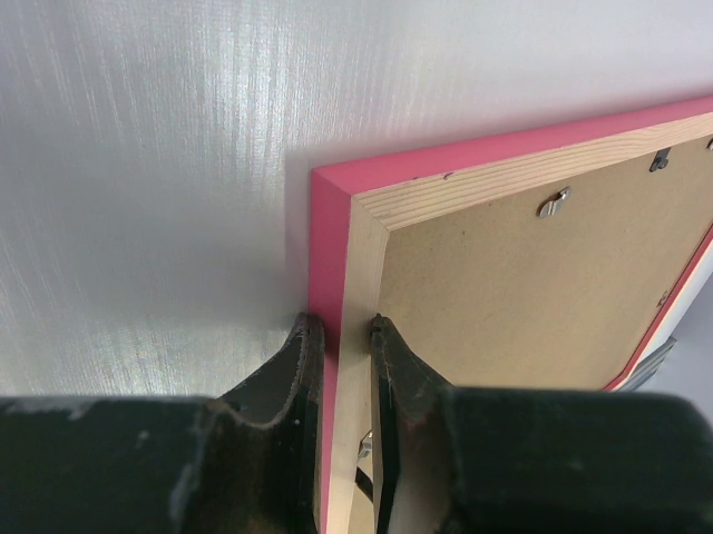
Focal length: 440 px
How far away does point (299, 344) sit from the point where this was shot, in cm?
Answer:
11.1
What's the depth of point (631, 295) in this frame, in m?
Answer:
0.357
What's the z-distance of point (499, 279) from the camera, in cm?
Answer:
20.0
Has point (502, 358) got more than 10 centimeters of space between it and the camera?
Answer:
yes
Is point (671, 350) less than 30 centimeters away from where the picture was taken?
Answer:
no
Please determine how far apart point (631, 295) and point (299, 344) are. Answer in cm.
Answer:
34.4
